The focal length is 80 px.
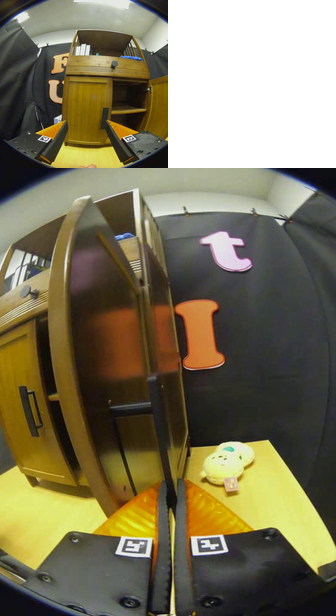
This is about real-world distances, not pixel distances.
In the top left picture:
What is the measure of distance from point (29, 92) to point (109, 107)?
36.30 inches

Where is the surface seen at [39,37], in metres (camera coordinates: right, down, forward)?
(-1.139, -1.326, 1.295)

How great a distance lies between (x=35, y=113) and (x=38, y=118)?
8.4cm

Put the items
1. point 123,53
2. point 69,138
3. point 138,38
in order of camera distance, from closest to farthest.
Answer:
point 69,138 → point 123,53 → point 138,38

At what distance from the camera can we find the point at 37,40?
1.282 metres

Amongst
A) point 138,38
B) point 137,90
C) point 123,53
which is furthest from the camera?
point 138,38

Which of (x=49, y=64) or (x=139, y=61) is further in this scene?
(x=49, y=64)

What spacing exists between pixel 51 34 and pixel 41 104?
5.795 ft

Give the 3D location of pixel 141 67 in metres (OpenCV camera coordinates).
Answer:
(0.373, -0.126, 0.377)

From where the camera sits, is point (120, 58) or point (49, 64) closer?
point (120, 58)

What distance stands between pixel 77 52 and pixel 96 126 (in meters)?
0.609

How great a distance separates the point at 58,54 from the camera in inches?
36.72

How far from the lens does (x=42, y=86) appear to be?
88.2cm

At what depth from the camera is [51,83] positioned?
0.869m

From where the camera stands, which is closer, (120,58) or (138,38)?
(120,58)

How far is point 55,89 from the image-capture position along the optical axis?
0.852 m

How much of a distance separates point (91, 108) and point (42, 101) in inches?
30.49

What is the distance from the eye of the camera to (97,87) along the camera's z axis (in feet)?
1.284

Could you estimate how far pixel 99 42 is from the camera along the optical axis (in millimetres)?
727

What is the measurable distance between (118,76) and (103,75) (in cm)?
8.8

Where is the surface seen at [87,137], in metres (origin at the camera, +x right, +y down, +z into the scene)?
(0.017, 0.370, 0.343)

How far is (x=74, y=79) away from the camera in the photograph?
40.9 centimetres

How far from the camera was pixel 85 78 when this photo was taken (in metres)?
0.406
